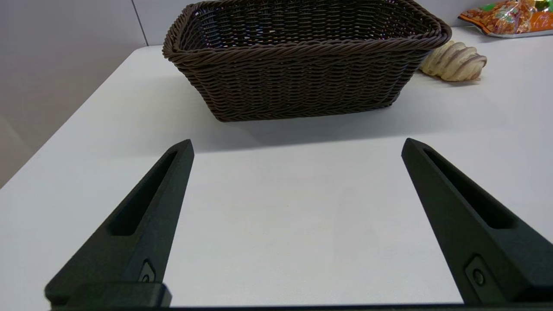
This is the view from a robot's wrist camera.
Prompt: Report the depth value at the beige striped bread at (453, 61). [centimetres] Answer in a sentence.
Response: The camera sees the beige striped bread at (453, 61) at a depth of 38.6 centimetres.

